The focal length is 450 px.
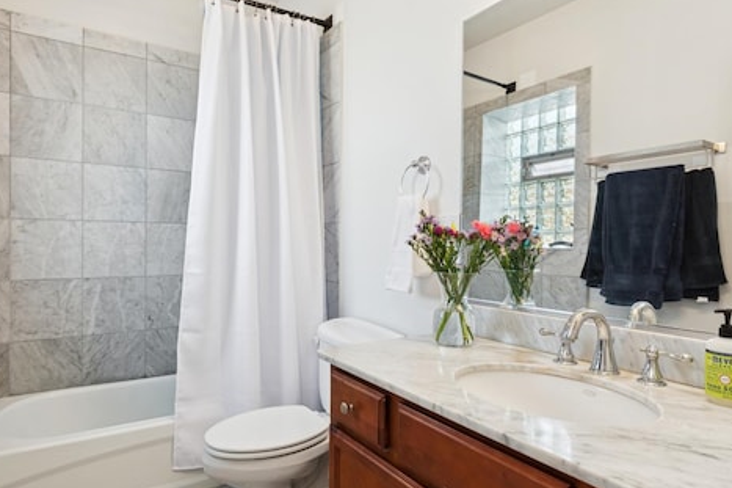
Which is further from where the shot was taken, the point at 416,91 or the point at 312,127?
the point at 312,127

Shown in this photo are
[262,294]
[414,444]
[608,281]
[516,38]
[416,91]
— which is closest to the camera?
[414,444]

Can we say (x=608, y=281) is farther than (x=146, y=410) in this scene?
No

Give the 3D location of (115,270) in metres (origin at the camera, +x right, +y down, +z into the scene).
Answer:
(-1.36, 0.15, 2.41)

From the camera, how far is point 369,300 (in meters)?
2.07

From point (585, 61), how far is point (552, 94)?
0.11m

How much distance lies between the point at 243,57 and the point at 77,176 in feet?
3.57

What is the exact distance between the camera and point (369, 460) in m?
1.11

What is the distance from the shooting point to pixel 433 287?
5.66 feet

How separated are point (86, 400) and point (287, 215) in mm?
1419

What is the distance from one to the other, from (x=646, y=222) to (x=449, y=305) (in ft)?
1.83

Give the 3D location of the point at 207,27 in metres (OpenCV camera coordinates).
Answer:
(-0.74, -1.01, 2.10)

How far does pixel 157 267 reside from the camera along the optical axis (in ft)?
8.32

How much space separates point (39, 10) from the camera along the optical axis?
7.33 ft

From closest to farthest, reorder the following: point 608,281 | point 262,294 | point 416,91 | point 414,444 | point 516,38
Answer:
point 414,444, point 608,281, point 516,38, point 416,91, point 262,294

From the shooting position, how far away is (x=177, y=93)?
260cm

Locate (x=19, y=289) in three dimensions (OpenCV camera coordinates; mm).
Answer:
(-1715, 226, 2186)

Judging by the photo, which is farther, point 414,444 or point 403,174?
point 403,174

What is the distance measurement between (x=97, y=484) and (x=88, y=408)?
553mm

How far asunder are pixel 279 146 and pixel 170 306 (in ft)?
3.86

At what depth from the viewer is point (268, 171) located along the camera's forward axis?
7.24 ft

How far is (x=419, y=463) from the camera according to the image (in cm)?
95

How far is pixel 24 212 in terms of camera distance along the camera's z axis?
2202mm
